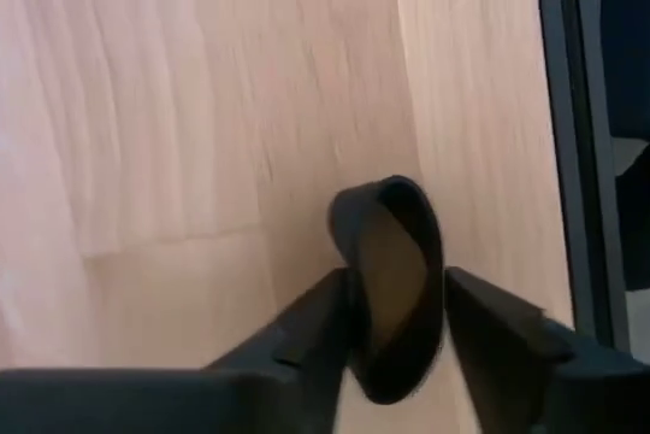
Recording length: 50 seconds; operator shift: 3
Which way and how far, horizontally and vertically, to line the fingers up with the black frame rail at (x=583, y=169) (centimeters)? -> right 6, up 3
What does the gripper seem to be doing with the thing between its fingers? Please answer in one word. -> Grasping
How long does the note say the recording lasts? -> 50 seconds
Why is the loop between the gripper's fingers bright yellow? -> It isn't yellow; the loop is dark, close to black.
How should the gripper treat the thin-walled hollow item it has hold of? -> Squeeze it only lightly, as its thin wall could be bent or crushed.
